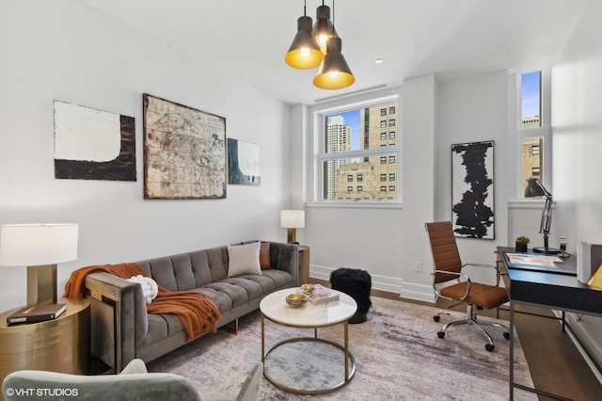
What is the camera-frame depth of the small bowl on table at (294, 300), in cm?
222.1
